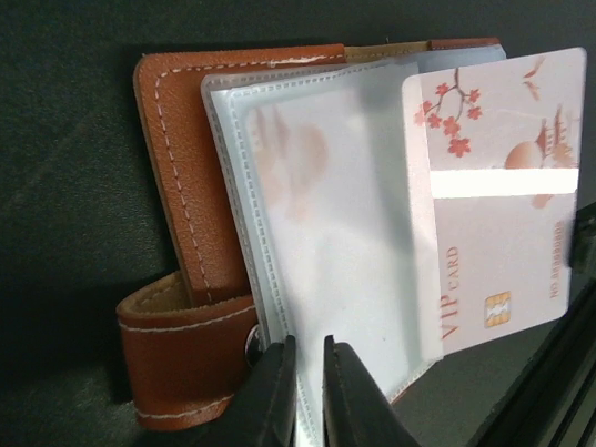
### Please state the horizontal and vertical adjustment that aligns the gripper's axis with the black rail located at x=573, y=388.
You'd move 5.9 in right and 5.0 in down.

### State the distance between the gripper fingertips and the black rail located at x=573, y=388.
About 8.9 in straight-line.

